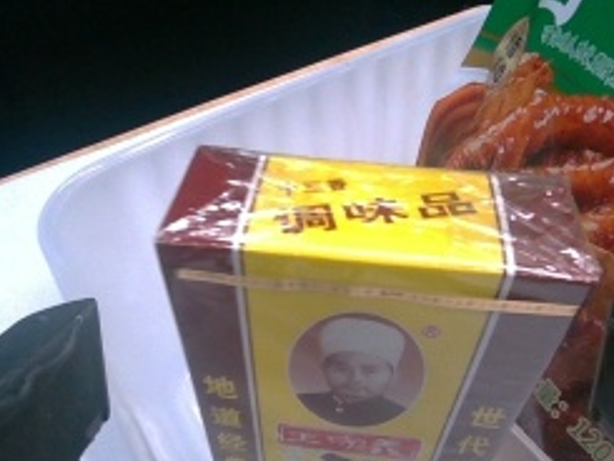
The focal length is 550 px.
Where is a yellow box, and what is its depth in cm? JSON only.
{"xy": [379, 284], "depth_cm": 7.5}
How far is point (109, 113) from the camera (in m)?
1.130
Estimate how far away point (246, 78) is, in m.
1.256
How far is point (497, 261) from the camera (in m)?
0.070
